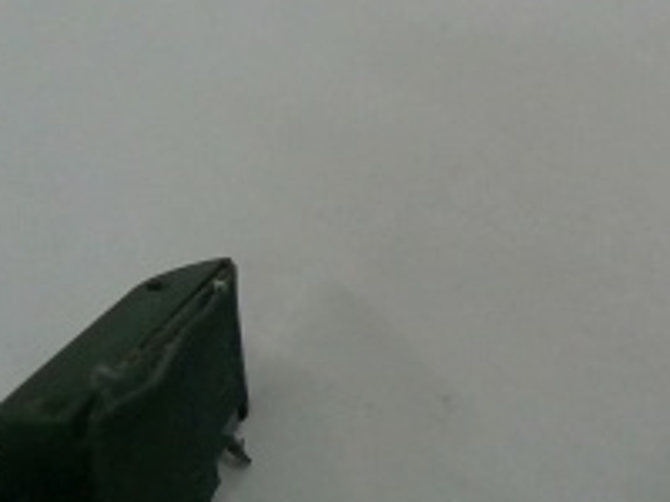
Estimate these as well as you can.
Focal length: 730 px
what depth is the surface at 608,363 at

4.1 inches

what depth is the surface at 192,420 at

3.1 inches

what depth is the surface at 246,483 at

4.2 inches

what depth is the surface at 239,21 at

5.8 inches

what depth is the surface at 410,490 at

4.0 inches

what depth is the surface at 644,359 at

4.1 inches

